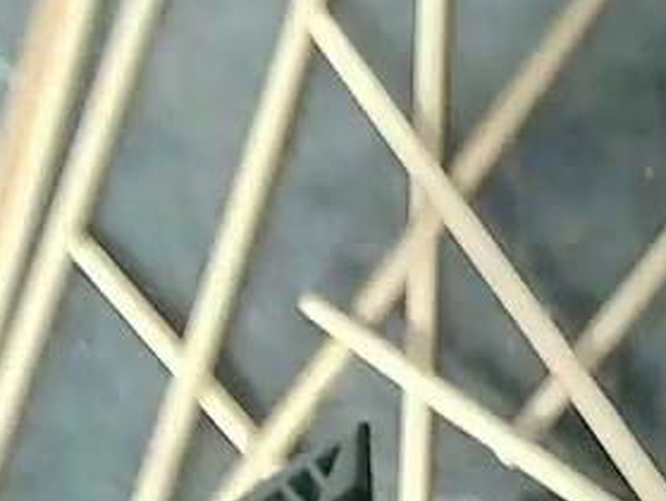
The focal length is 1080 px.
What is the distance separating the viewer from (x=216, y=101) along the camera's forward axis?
226 millimetres

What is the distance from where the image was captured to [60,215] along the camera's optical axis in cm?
22.8

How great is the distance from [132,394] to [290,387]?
0.107 ft

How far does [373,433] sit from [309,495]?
0.098 m

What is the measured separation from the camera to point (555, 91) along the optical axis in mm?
211

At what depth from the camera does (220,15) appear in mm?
227

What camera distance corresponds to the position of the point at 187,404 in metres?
0.221

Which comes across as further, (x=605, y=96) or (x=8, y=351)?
(x=8, y=351)

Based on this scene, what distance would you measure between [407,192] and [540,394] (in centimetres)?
4.8

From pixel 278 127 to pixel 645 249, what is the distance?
0.078 m

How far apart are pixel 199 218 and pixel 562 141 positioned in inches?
2.96

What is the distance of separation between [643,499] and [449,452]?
3.9 cm

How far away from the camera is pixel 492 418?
20.8 cm

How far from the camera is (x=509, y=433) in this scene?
8.16 inches

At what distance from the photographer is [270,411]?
0.721ft

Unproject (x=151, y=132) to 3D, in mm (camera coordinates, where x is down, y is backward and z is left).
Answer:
(-24, -228, 37)

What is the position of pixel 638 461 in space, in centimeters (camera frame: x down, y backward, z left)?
(4.1, -20.1, -5.8)

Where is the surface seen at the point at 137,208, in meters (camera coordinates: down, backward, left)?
(-0.008, -0.228, 0.040)

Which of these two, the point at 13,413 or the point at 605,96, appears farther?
the point at 13,413

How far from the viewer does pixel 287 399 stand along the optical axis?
219mm
